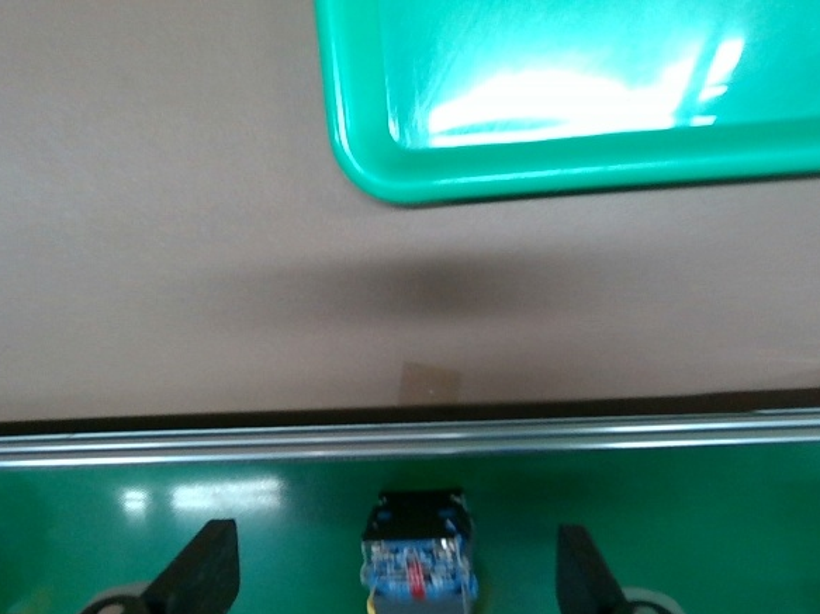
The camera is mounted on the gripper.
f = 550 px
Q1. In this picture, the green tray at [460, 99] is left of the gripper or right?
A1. right

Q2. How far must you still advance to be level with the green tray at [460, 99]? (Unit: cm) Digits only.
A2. 8.3

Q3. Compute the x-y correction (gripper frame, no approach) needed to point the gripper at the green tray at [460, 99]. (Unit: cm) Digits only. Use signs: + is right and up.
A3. [2.1, 15.3]

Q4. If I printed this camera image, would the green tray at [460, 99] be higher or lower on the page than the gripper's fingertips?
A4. higher

